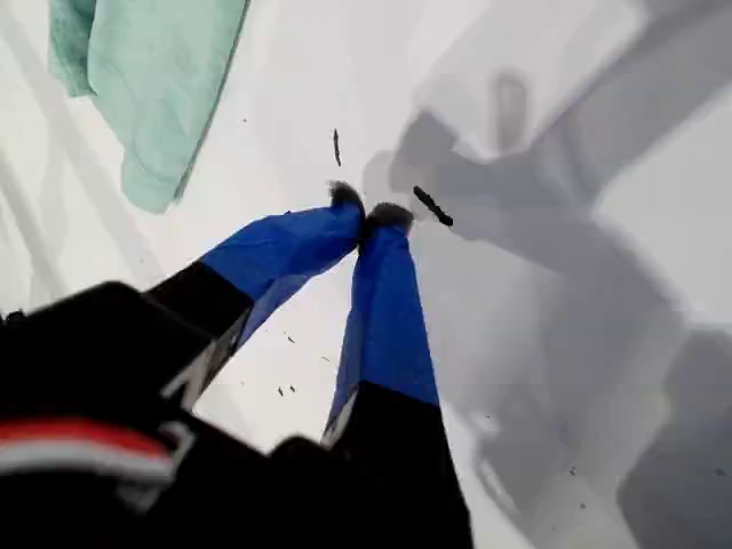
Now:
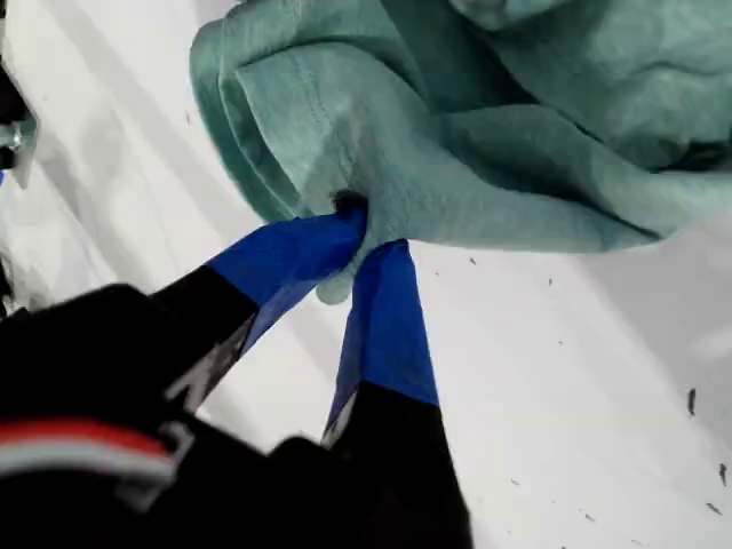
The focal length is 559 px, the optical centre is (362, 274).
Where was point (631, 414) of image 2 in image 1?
[230, 160]
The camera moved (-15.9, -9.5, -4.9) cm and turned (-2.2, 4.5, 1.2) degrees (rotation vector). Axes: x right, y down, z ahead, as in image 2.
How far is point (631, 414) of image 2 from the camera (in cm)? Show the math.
In image 1: (230, 160)
Lens distortion: small
With the camera's turn undone = (230, 160) rotated by (2.2, -4.5, -1.2) degrees = (179, 138)
Shift in x = 179 - 631 = -452 px
Pixels from centre = 179 - 362 = -183 px
Depth = (focal length * move right - pixels from centre * move ahead) / shift = (559 * (-15.9) - (-183) * (-4.9)) / (-452) = (-8888.1 - 896.7) / (-452) = -9784.8 / (-452) = 21.6 cm
